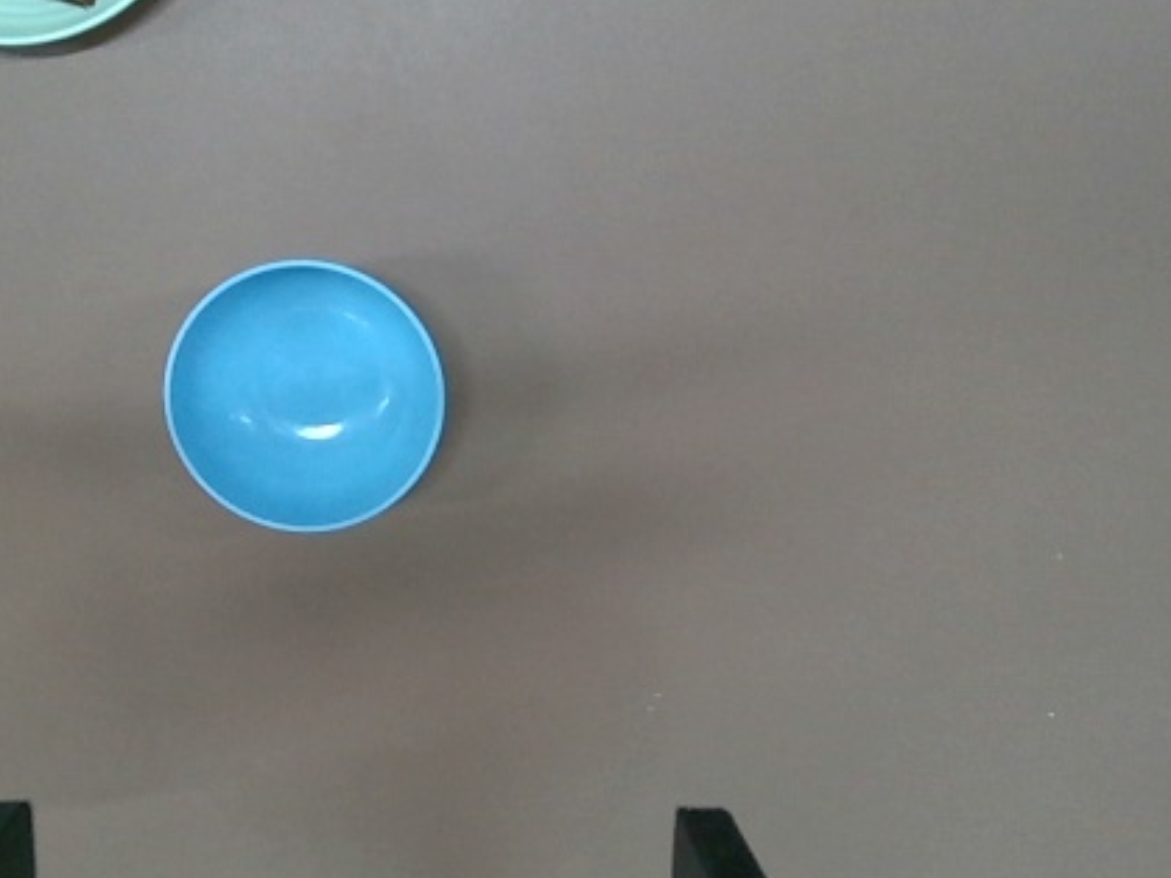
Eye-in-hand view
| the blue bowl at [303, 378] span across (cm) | 13 |
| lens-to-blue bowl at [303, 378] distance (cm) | 56 |
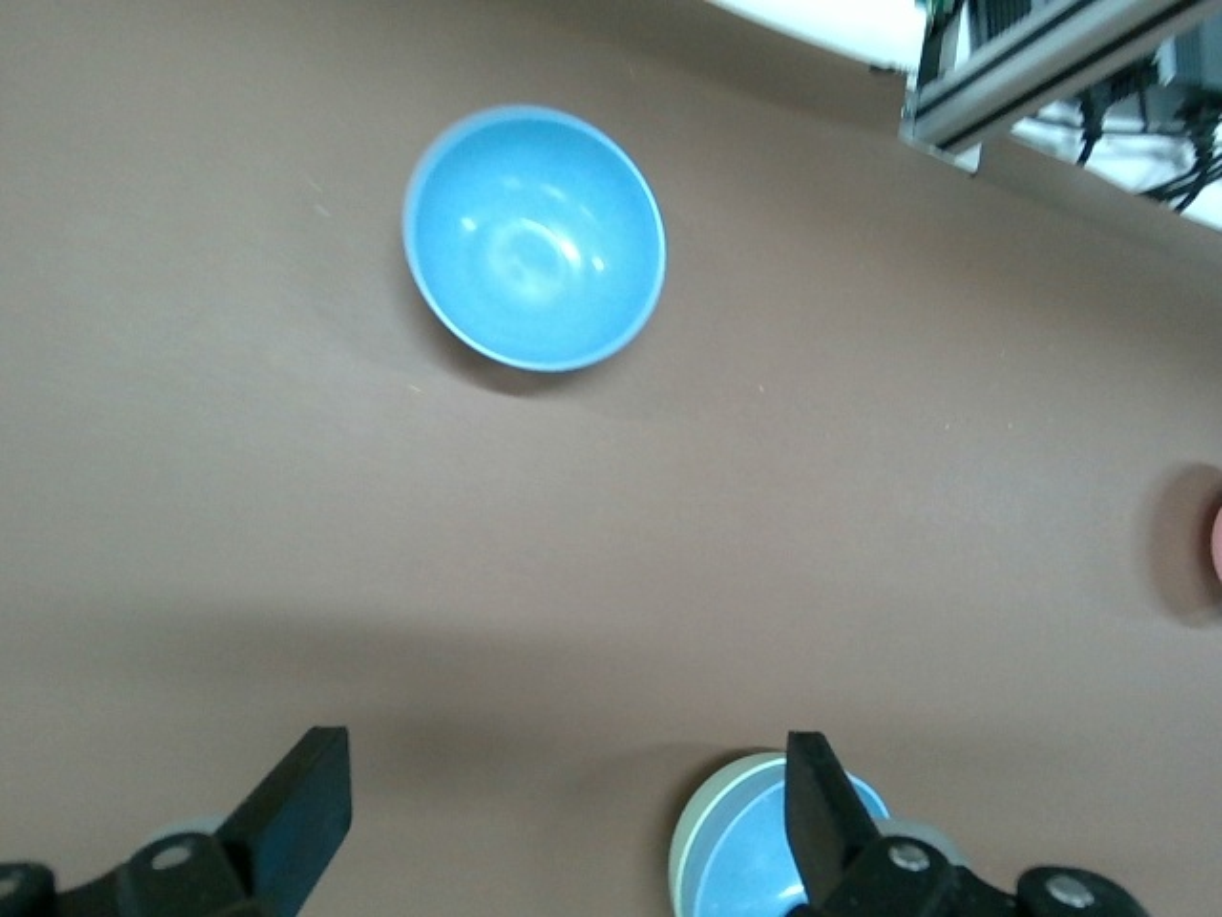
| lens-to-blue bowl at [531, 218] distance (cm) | 41 |
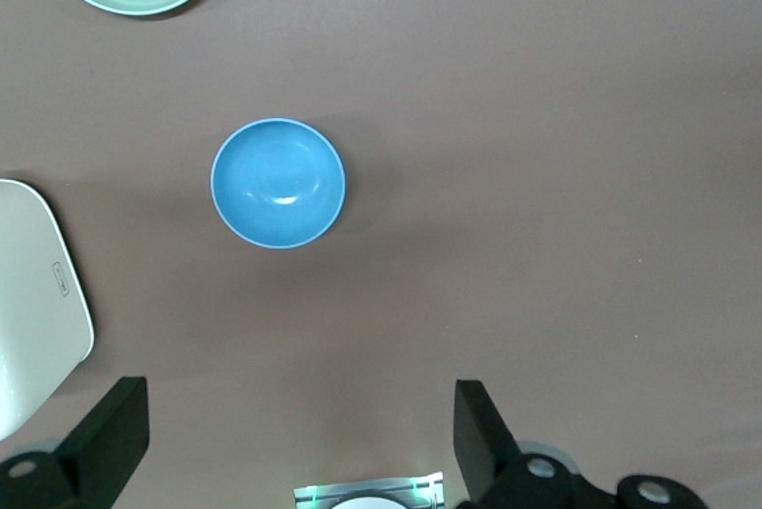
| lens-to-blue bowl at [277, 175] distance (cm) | 56 |
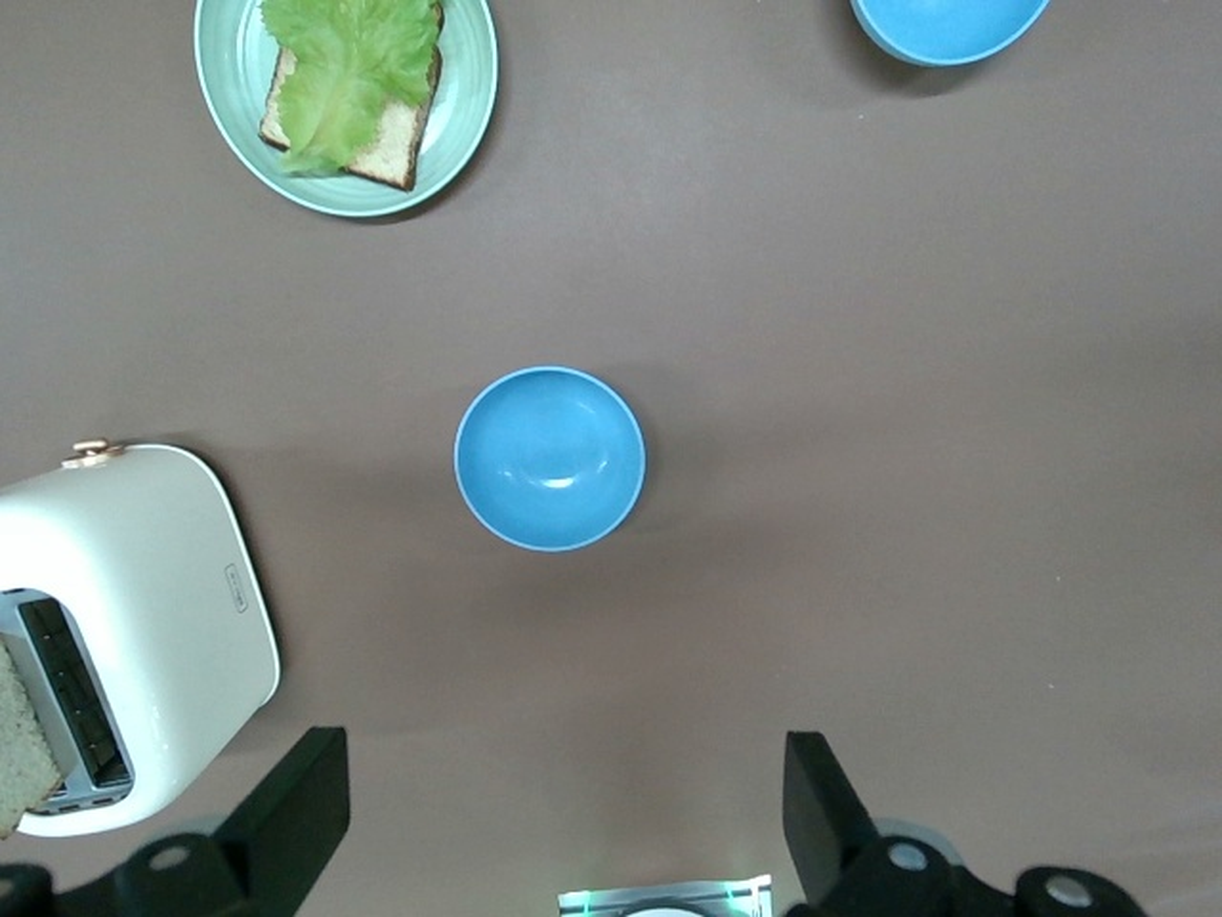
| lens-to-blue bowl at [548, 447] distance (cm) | 56 |
